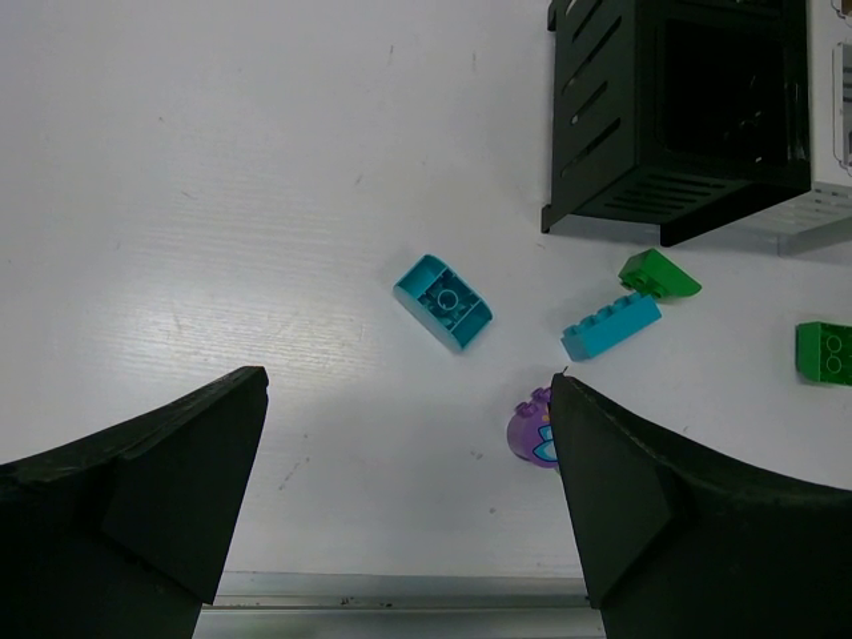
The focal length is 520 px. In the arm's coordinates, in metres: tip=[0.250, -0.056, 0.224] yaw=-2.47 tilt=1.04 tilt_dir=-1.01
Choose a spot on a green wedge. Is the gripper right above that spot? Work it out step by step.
Green wedge: at (659, 274)
Spot straight below the gripper: (361, 394)
Offset right in the picture ≈ 0.209 m
Offset up in the picture ≈ 0.087 m
Picture right, in the arm's axes = (cos(yaw), sin(yaw)) = (cos(-2.47), sin(-2.47)) = (-0.783, -0.622)
Picture up, in the arm's axes = (-sin(yaw), cos(yaw)) = (0.622, -0.783)
Move = offset right × picture right + offset up × picture up = 0.209 × (-0.783, -0.622) + 0.087 × (0.622, -0.783) = (-0.110, -0.198) m
New position = tip + move = (0.250, -0.056) + (-0.110, -0.198) = (0.140, -0.254) m
Distance to move = √((-0.110)² + (-0.198)²) = 0.227 m
Lined up (within 0.02 m)? 0.227 ≥ 0.02, so no
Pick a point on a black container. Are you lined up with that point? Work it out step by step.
Black container: at (679, 113)
Spot straight below the gripper: (361, 394)
Offset right in the picture ≈ 0.200 m
Offset up in the picture ≈ 0.186 m
Picture right, in the arm's axes = (cos(yaw), sin(yaw)) = (cos(-2.47), sin(-2.47)) = (-0.783, -0.622)
Picture up, in the arm's axes = (-sin(yaw), cos(yaw)) = (0.622, -0.783)
Move = offset right × picture right + offset up × picture up = 0.200 × (-0.783, -0.622) + 0.186 × (0.622, -0.783) = (-0.041, -0.270) m
New position = tip + move = (0.250, -0.056) + (-0.041, -0.270) = (0.209, -0.326) m
Distance to move = √((-0.041)² + (-0.270)²) = 0.273 m
Lined up (within 0.02 m)? 0.273 ≥ 0.02, so no
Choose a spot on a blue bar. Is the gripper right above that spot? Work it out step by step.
Blue bar: at (610, 326)
Spot straight below the gripper: (361, 394)
Offset right in the picture ≈ 0.169 m
Offset up in the picture ≈ 0.048 m
Picture right, in the arm's axes = (cos(yaw), sin(yaw)) = (cos(-2.47), sin(-2.47)) = (-0.783, -0.622)
Picture up, in the arm's axes = (-sin(yaw), cos(yaw)) = (0.622, -0.783)
Move = offset right × picture right + offset up × picture up = 0.169 × (-0.783, -0.622) + 0.048 × (0.622, -0.783) = (-0.102, -0.143) m
New position = tip + move = (0.250, -0.056) + (-0.102, -0.143) = (0.148, -0.199) m
Distance to move = √((-0.102)² + (-0.143)²) = 0.176 m
Lined up (within 0.02 m)? 0.176 ≥ 0.02, so no
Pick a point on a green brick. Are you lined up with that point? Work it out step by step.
Green brick: at (826, 353)
Spot straight below the gripper: (361, 394)
Offset right in the picture ≈ 0.359 m
Offset up in the picture ≈ 0.035 m
Picture right, in the arm's axes = (cos(yaw), sin(yaw)) = (cos(-2.47), sin(-2.47)) = (-0.783, -0.622)
Picture up, in the arm's axes = (-sin(yaw), cos(yaw)) = (0.622, -0.783)
Move = offset right × picture right + offset up × picture up = 0.359 × (-0.783, -0.622) + 0.035 × (0.622, -0.783) = (-0.259, -0.251) m
New position = tip + move = (0.250, -0.056) + (-0.259, -0.251) = (-0.009, -0.307) m
Distance to move = √((-0.259)² + (-0.251)²) = 0.361 m
Lined up (within 0.02 m)? 0.361 ≥ 0.02, so no
